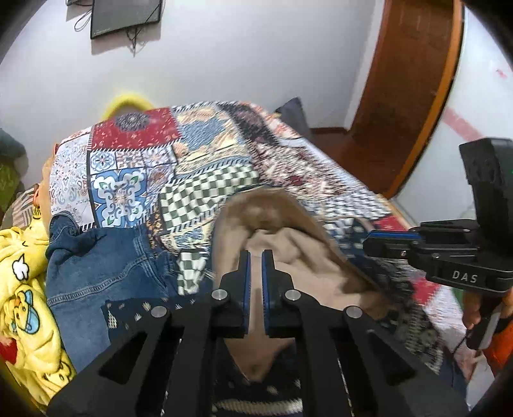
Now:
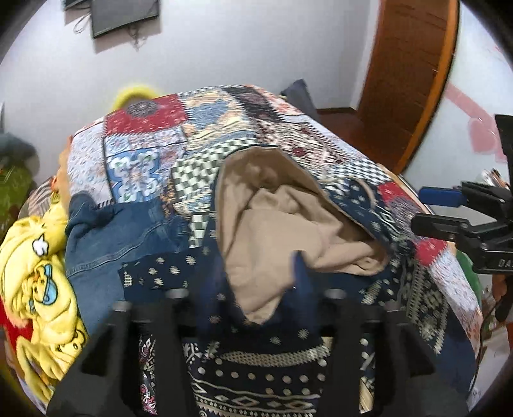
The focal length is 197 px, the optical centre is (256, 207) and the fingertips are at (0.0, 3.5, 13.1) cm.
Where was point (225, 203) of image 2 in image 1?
[224, 250]
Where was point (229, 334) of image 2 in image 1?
[226, 389]
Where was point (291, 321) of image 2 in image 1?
[287, 374]
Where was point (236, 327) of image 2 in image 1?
[233, 382]
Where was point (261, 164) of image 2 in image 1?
[263, 205]
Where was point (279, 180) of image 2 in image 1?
[280, 222]
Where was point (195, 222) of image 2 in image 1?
[184, 260]
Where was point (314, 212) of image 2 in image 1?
[317, 262]
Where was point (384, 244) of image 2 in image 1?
[386, 292]
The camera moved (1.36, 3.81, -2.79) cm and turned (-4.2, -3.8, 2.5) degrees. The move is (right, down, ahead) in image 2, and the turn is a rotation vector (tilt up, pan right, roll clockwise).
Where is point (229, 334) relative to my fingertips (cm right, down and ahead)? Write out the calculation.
Match in image 1: (226, 389)
Lens distortion: too large to triangulate
Estimated depth ≈ 18.1 cm
Right of the camera ≈ -2.9 cm
Down from the camera ≈ 13.9 cm
Offset = (right, down, depth) − fingertips = (-2.9, 13.9, 18.1) − (0.0, 3.5, 13.1) = (-2.9, 10.4, 5.0) cm
If I closed now, would that point be between the fingertips? no
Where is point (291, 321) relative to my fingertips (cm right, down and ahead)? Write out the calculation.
Match in image 1: (287, 374)
Lens distortion: too large to triangulate
Estimated depth ≈ 18.9 cm
Right of the camera ≈ 3.8 cm
Down from the camera ≈ 12.6 cm
Offset = (right, down, depth) − fingertips = (3.8, 12.6, 18.9) − (0.0, 3.5, 13.1) = (3.8, 9.1, 5.8) cm
If I closed now, would that point be between the fingertips? no
